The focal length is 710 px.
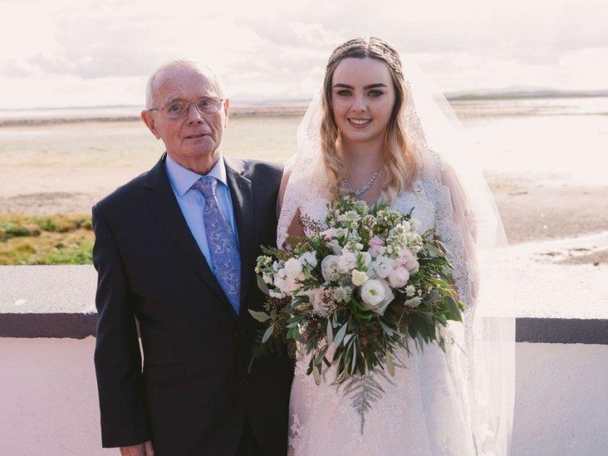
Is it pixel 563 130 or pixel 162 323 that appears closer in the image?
pixel 162 323

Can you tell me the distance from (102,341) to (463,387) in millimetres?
1445

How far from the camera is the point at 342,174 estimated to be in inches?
115

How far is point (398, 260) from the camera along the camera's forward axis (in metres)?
2.28

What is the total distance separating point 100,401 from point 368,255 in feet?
3.99

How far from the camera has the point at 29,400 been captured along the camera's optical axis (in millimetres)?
3381

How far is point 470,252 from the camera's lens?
286cm

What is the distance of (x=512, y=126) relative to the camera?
50.7 m

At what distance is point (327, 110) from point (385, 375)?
3.61 ft

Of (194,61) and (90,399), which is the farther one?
(90,399)

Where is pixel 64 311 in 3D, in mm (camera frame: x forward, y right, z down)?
(3139, -1063, 372)

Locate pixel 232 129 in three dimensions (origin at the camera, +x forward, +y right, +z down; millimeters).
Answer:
(55475, -5618, -7728)

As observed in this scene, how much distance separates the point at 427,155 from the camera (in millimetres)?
2910

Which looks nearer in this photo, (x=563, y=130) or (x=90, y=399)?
(x=90, y=399)

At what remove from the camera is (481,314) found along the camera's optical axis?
304 cm

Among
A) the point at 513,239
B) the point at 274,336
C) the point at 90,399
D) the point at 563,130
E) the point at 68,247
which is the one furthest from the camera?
the point at 563,130

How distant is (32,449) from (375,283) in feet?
7.08

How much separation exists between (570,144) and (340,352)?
3766 cm

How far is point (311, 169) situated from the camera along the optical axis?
9.70ft

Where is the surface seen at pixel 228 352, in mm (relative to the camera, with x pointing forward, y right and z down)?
(2689, -288, 472)

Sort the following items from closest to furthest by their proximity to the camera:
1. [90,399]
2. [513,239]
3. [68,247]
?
[90,399], [68,247], [513,239]

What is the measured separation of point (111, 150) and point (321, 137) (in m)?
43.1

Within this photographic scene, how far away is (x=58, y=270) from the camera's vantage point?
3945mm
